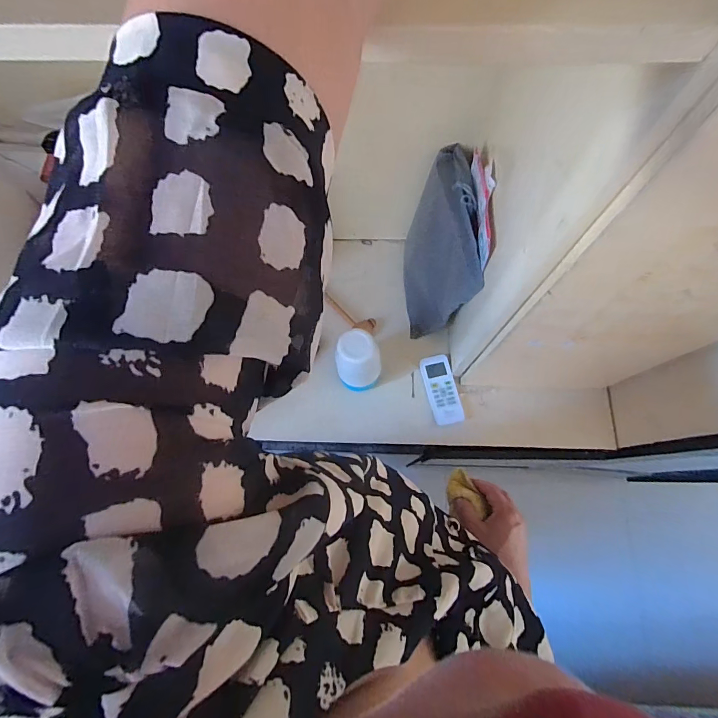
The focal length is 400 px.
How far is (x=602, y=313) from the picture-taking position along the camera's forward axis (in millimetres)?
444

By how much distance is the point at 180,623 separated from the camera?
99 millimetres

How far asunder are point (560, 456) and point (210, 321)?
80.8 cm

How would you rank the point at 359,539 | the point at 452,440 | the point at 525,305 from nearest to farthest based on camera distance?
1. the point at 359,539
2. the point at 525,305
3. the point at 452,440

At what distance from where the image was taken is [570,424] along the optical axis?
74.7 cm

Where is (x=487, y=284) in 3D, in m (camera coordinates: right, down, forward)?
(0.178, -0.104, 0.555)

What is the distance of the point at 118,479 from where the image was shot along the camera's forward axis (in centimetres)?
9.8

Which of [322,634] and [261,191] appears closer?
[261,191]

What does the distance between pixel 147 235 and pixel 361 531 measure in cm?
17.9

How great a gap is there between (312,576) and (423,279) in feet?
2.04

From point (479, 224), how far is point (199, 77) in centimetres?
53.5

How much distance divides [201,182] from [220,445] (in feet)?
0.24

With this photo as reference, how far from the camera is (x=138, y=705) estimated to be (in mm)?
98

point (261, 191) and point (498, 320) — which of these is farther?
point (498, 320)

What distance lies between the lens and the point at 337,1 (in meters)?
0.14

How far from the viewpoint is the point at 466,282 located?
606 millimetres

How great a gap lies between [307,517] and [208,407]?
46 millimetres

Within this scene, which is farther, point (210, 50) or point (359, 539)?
point (359, 539)

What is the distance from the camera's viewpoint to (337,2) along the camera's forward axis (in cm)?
13.7

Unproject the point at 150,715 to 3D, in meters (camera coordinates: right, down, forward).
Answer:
(-0.052, 0.090, 0.101)

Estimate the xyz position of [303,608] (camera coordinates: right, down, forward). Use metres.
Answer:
(-0.022, 0.099, 0.159)

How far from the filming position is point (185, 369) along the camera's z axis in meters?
0.11

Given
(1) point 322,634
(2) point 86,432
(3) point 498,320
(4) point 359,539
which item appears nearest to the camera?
(2) point 86,432
